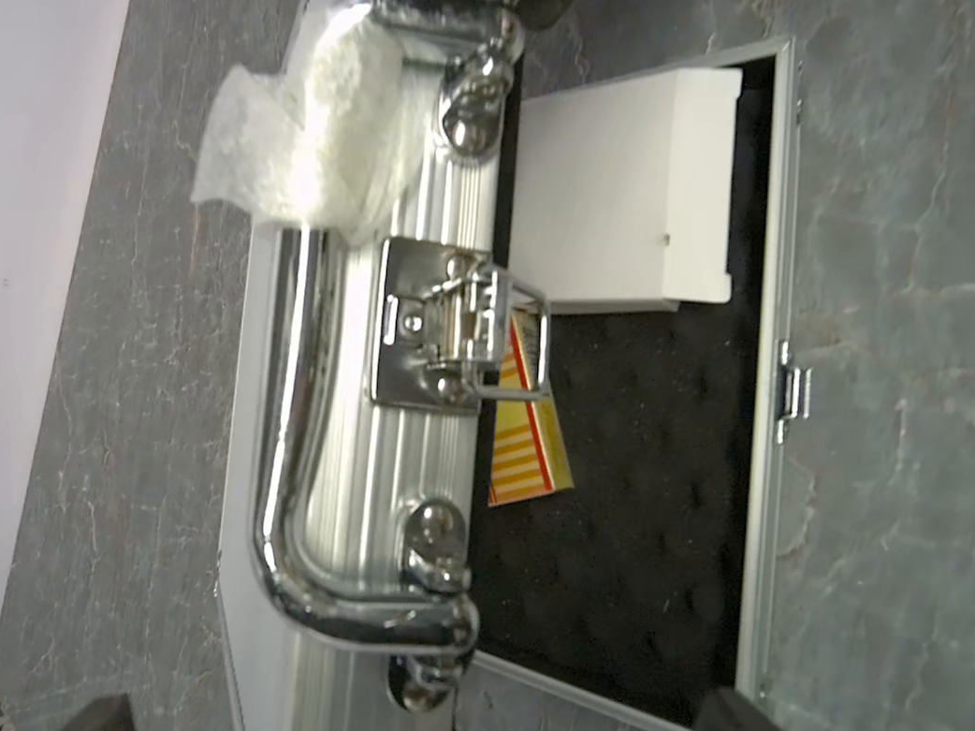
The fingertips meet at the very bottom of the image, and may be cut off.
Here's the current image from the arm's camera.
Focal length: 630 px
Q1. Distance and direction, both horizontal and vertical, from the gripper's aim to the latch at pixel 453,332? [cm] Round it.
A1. 1 centimetre to the right, 5 centimetres up

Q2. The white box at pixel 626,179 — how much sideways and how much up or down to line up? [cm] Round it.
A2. 7 centimetres to the right, 5 centimetres up

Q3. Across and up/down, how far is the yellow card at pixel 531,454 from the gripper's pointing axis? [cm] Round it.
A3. 5 centimetres to the right, 5 centimetres down

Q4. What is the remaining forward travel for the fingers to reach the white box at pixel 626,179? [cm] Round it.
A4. 14 centimetres

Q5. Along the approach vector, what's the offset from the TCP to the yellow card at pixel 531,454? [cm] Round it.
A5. 14 centimetres

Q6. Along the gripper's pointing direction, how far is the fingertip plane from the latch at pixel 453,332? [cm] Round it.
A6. 3 centimetres

